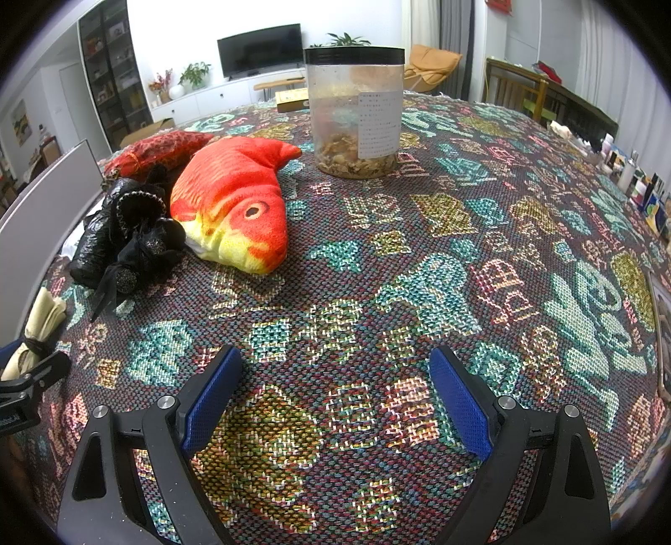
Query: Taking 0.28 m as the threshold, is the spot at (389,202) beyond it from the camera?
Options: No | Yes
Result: No
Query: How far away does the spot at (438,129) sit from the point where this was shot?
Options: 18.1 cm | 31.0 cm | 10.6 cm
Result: 31.0 cm
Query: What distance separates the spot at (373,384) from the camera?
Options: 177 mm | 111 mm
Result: 111 mm
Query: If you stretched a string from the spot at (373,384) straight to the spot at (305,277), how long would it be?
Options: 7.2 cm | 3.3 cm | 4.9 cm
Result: 7.2 cm
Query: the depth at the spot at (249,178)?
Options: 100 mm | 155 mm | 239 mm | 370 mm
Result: 155 mm
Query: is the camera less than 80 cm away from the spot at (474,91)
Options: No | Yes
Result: No
